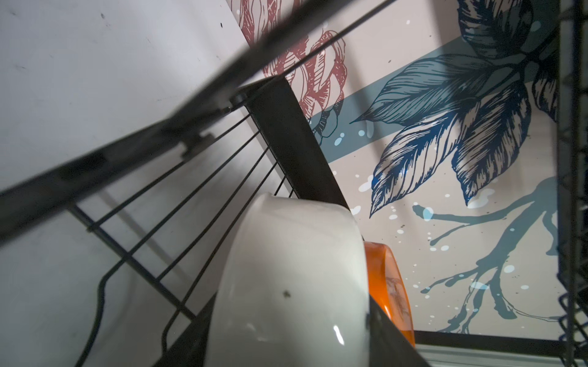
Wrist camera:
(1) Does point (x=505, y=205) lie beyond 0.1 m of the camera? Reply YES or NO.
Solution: YES
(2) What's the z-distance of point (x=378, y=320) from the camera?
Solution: 0.072 m
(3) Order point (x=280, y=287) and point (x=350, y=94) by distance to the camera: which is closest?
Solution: point (x=280, y=287)
